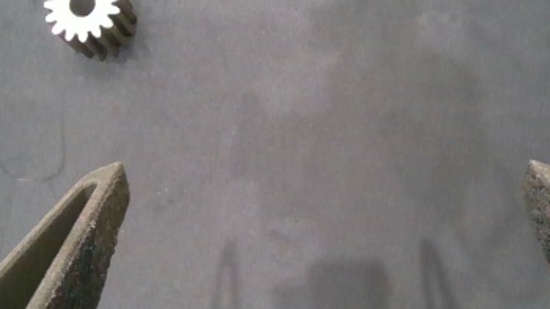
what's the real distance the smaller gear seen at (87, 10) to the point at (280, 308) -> Taking depth into account, the smaller gear seen at (87, 10) and the point at (280, 308) are 19.4 centimetres apart.
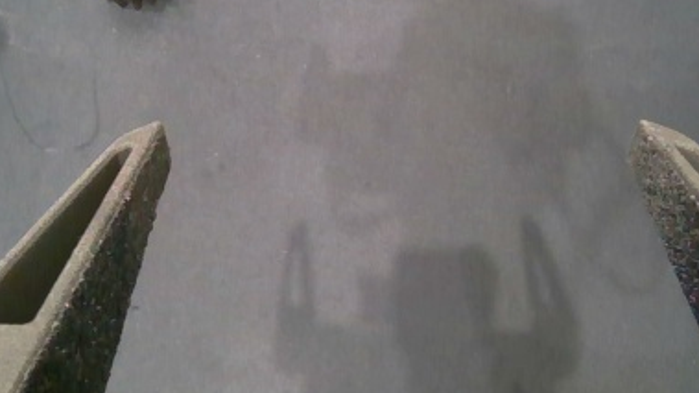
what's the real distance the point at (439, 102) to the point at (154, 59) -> Taking depth into account, the point at (439, 102) and the point at (154, 59) are 14.1 centimetres apart.
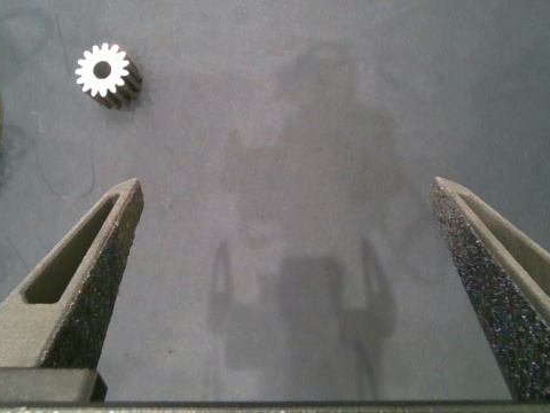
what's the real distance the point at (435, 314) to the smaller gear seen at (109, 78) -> Taking depth into account, the point at (435, 314) and the smaller gear seen at (109, 78) are 29.0 centimetres apart.
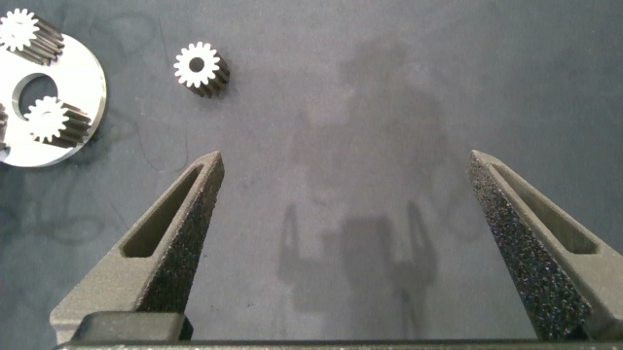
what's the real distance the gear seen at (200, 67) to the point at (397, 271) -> Taking depth into account, the gear seen at (200, 67) and the point at (397, 271) are 25.1 centimetres apart.
